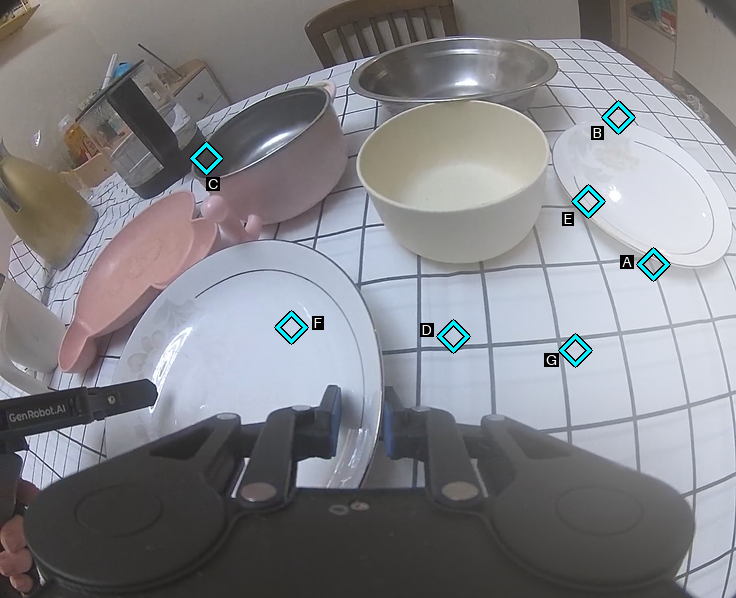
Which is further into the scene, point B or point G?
Point B.
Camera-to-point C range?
25 cm.
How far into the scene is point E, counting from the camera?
19 cm.
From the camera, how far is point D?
18 cm.
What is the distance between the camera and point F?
19 cm.
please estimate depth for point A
16 cm.
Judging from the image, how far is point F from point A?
23 cm.
